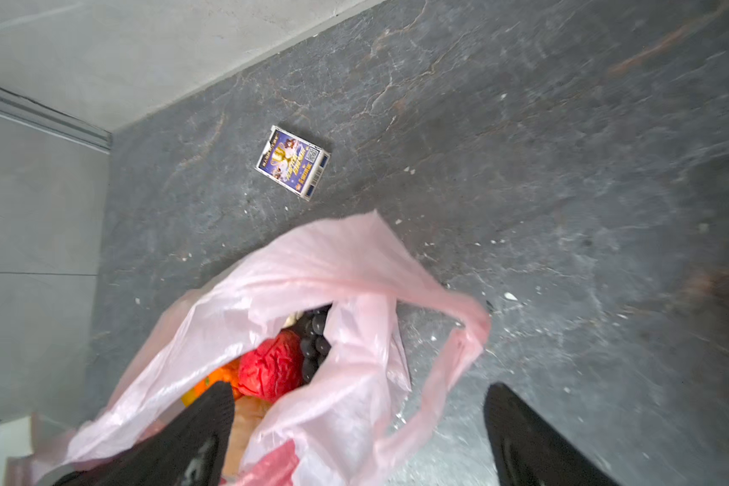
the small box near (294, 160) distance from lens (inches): 13.9
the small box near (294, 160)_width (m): 0.059
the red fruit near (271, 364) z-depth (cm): 27.5
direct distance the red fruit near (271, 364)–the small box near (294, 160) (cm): 21.7
